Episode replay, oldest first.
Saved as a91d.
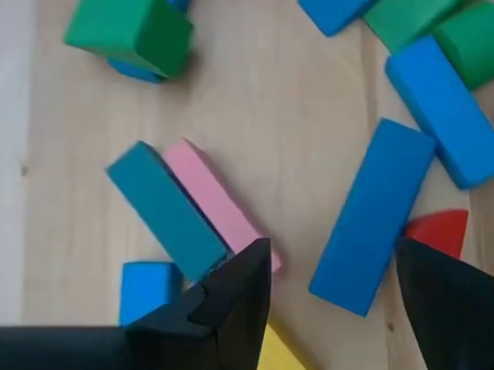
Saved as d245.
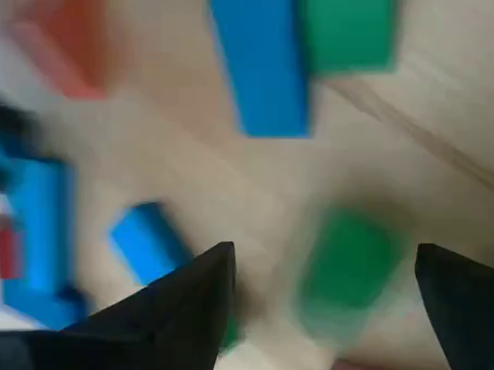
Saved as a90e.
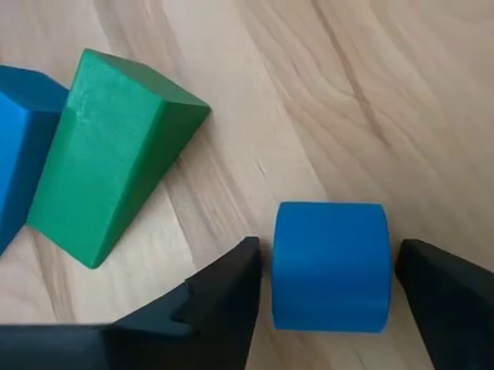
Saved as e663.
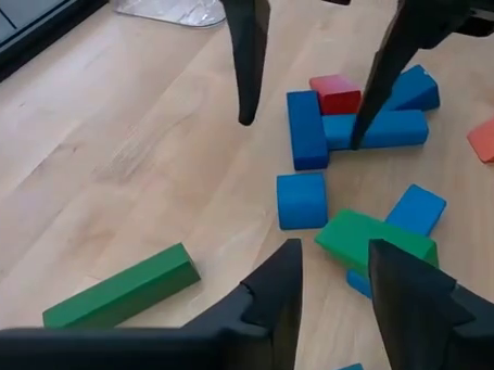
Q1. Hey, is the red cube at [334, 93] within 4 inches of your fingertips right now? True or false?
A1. false

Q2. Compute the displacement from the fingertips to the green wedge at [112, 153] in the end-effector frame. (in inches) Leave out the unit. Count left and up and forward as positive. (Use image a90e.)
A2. [2.4, 1.4, -0.1]

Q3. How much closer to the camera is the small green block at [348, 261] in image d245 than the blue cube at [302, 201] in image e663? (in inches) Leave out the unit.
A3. 3.9

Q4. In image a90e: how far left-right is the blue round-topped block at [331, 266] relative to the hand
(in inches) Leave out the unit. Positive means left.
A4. 0.1

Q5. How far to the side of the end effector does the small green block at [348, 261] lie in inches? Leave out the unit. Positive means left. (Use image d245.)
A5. -0.3

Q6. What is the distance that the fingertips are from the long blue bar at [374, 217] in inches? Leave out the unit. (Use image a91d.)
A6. 2.3

